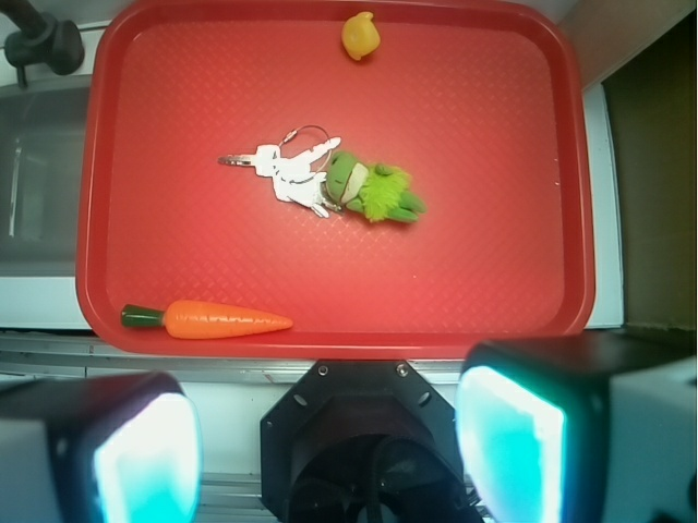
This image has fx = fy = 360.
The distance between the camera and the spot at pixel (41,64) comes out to 29.3 cm.
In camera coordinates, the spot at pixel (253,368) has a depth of 27.7 cm.
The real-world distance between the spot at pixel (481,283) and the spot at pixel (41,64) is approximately 42.8 cm.
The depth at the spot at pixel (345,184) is 25.5 cm.
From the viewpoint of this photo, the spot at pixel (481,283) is 28.4 cm away.
